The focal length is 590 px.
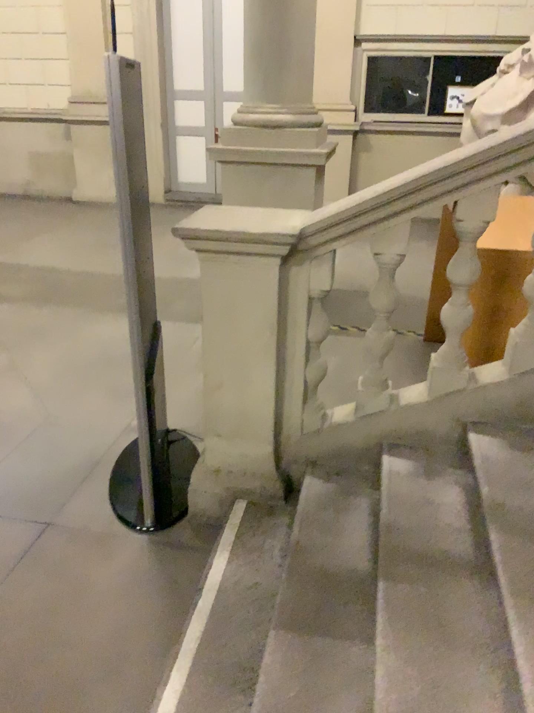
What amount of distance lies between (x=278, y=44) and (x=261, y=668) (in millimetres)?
3944

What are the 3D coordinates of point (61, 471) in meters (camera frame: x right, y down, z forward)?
(-0.99, 0.59, 2.87)

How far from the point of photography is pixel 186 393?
3305mm

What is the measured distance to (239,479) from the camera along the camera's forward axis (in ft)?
8.22

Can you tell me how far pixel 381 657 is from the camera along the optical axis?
146cm

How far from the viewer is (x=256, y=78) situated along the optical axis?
4.29 m

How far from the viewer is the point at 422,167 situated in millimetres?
1980

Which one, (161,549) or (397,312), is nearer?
(161,549)

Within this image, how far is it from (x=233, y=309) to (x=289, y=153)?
2452 millimetres

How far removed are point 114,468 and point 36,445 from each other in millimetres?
517

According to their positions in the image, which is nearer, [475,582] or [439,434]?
[475,582]

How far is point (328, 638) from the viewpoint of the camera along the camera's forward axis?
1682 mm

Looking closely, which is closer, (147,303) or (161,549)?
(161,549)

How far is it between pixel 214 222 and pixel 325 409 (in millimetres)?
912

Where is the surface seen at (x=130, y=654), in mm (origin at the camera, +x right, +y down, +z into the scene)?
(-448, 1012, 1965)

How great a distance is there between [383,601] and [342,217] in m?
1.25

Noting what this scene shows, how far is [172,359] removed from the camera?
152 inches

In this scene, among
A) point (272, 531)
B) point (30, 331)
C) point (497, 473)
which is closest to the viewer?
point (497, 473)

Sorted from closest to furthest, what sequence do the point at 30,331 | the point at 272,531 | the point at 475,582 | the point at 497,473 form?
the point at 475,582
the point at 497,473
the point at 272,531
the point at 30,331

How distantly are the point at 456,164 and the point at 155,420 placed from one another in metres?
1.50

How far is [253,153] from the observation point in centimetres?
435

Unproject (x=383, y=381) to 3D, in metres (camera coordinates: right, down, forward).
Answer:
(0.72, 0.20, 3.64)

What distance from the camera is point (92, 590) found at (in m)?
2.20
